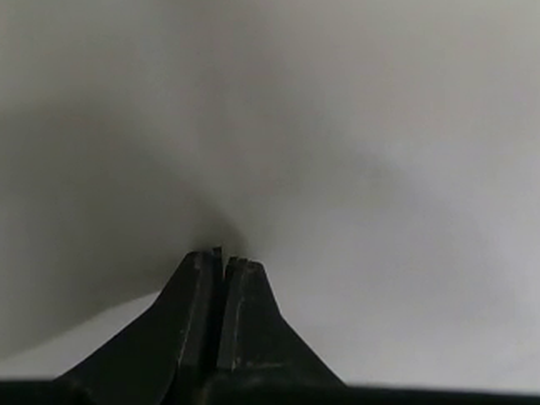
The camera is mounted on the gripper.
- What's the z-distance of pixel <330, 345> from the camera?
- 175 millimeters
- From this vantage point, how far off is pixel <160, 62>?
- 121 millimeters
- In the actual world, pixel <330, 345> is how far from pixel <507, 17>?
- 92 millimeters
- What's the distance between pixel <454, 357> and pixel <179, 22>?
- 132 millimeters
- Which of the two, pixel <219, 69> or pixel <454, 357>, is further from the camera?
- pixel <454, 357>
- the depth at pixel <507, 17>?
- 145 millimeters
- Not the pixel distance, the real one: how far is pixel <475, 325> from pixel <219, 69>?
- 115 millimeters
- How far does pixel <179, 22> lie from the point of view of this shot?
- 118 millimeters
